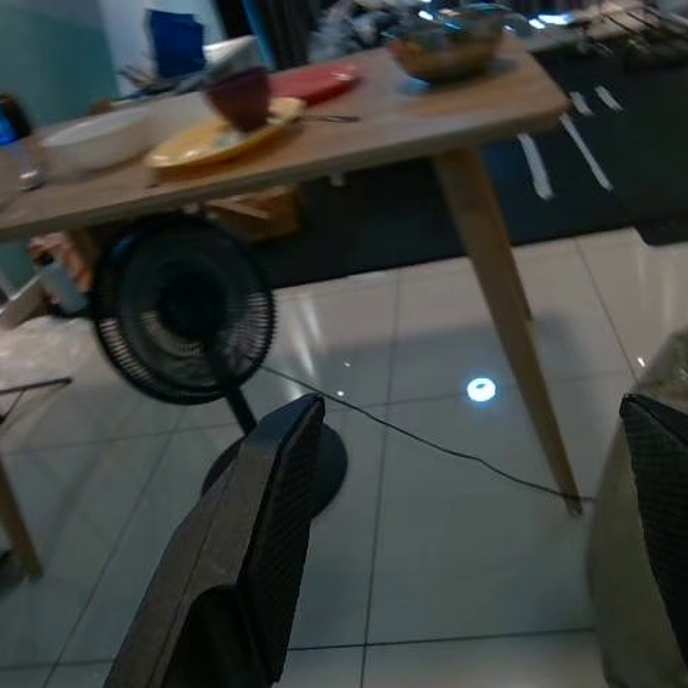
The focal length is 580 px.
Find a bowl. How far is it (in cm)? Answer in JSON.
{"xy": [108, 139], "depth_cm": 80.2}
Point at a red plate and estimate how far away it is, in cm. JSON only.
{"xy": [314, 85], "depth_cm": 89.3}
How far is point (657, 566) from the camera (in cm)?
9.9
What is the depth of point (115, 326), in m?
0.942
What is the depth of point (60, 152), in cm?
80.5
